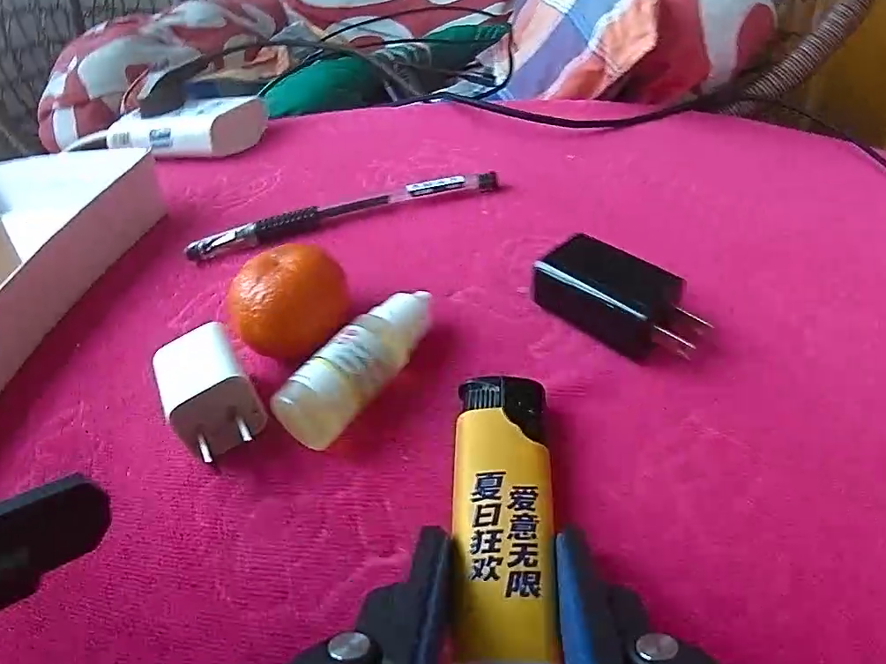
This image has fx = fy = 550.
If only the left half of the picture were blacked out, would the black plug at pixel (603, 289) be mostly blacked out too?

No

Would shifting the black plug a little to the right in the picture bring it closer to the white cap at pixel (407, 309) there?

No

